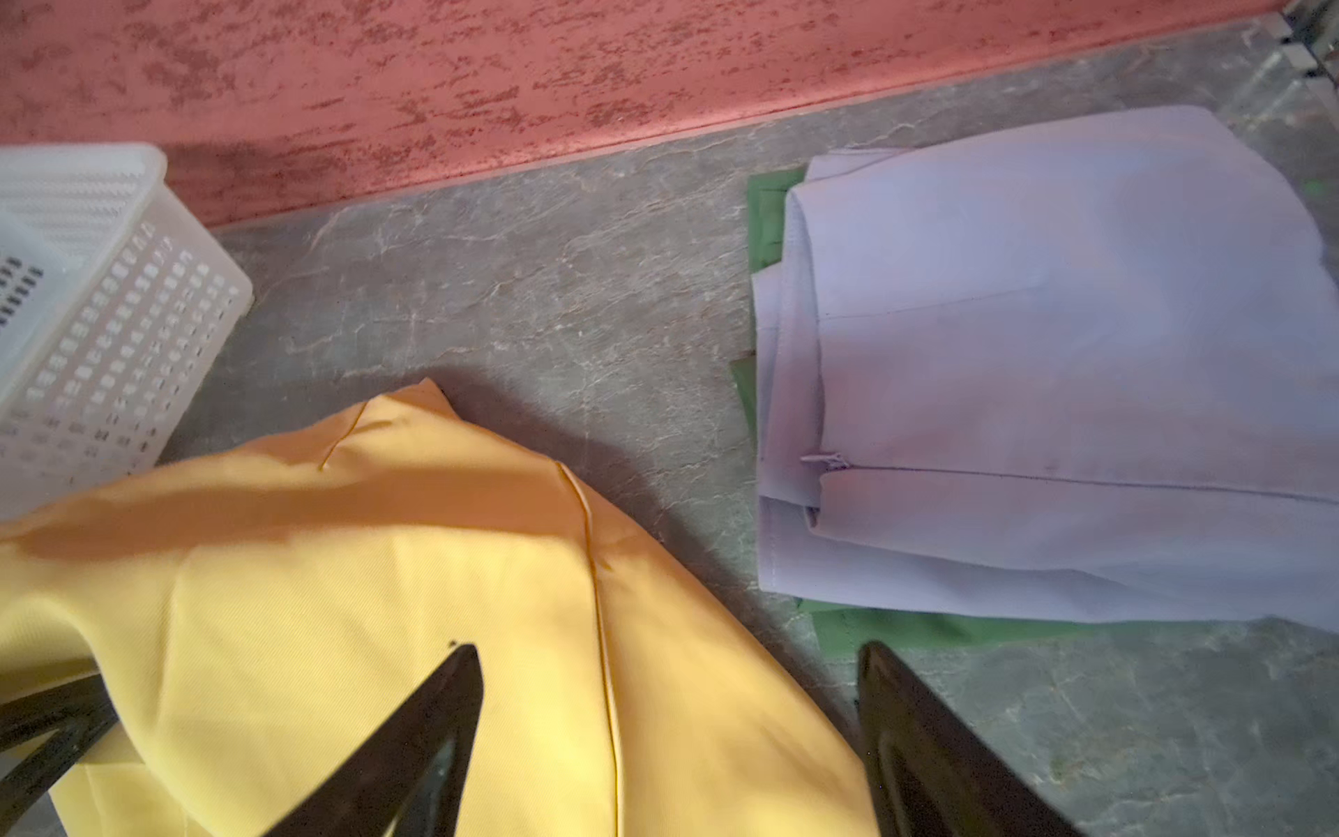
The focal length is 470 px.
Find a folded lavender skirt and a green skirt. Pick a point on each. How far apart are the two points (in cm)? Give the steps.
Folded lavender skirt: pixel (1050, 363), depth ≈ 18.8 cm
Green skirt: pixel (905, 630), depth ≈ 20.7 cm
Difference in the image plane ≈ 11.8 cm
Depth difference = 20.7 − 18.8 = 1.9 cm
Total distance = √(difference in the image plane² + depth difference²) = √(11.8² + 1.9²) = 12.0 cm
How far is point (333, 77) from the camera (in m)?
0.35
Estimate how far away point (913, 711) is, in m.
0.08
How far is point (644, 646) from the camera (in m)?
0.20
